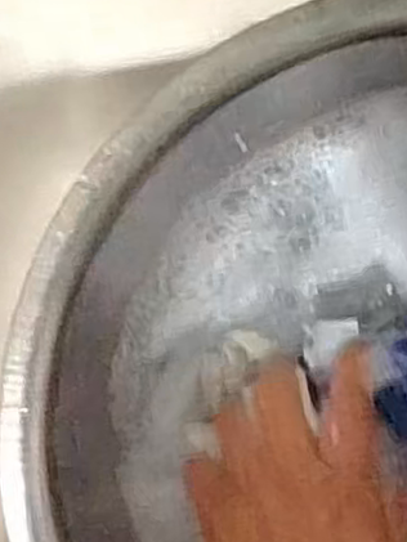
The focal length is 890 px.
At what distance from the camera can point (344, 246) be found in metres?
0.453

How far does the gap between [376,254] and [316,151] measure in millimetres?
60

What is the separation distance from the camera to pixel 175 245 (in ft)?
1.503

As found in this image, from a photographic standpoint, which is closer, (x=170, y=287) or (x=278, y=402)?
(x=278, y=402)

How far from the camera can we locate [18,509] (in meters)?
0.383

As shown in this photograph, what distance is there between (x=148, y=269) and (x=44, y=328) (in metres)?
0.081

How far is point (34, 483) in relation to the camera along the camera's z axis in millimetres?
383

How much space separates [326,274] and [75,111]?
160 mm

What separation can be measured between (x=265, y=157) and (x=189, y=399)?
0.132m

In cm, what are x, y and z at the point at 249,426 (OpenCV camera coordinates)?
(2.2, 7.6, 42.6)

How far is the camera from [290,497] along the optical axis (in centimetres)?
39.6

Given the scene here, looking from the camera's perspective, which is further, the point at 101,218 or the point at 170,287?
the point at 170,287

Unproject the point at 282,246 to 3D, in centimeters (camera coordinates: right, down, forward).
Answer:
(4.2, -1.3, 46.8)

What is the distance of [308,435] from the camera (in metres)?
0.407

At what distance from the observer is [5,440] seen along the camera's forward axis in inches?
15.01

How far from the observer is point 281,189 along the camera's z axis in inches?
18.13

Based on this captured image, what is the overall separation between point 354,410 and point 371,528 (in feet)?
0.176

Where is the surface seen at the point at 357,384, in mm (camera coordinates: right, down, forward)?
(72, 53, 407)

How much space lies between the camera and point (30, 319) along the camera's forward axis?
384 mm
